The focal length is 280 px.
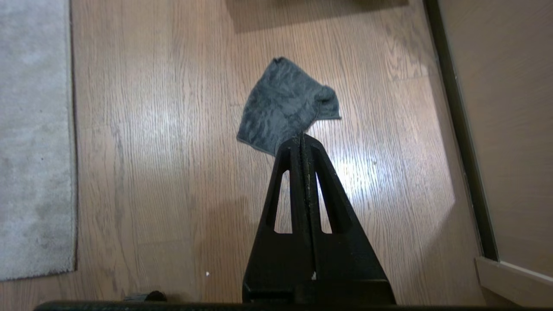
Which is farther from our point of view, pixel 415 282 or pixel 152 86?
pixel 152 86

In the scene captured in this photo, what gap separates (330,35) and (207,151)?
1.340 ft

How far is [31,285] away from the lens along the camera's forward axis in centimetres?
64.0

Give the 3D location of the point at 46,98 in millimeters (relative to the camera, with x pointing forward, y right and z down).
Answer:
(689, -569, -142)

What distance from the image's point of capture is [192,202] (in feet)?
2.085

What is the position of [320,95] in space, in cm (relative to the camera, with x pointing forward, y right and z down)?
(63.2, 10.7, -13.8)

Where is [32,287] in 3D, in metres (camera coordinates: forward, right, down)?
(0.639, -0.559, 0.309)

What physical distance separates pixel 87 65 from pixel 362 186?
740 millimetres

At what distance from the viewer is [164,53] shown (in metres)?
0.691

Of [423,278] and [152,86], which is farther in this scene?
[152,86]

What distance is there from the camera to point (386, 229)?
0.598m

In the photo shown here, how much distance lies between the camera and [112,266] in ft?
2.069

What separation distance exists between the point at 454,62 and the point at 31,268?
3.428ft

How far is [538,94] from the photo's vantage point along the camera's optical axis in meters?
0.407

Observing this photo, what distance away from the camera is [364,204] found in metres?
0.608

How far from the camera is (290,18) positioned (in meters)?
0.680

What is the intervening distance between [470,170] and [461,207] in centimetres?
8.4

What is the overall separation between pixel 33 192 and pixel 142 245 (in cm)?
29.8

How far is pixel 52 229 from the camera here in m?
0.638

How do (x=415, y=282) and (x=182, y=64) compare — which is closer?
(x=415, y=282)

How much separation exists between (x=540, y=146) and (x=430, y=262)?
0.306 meters
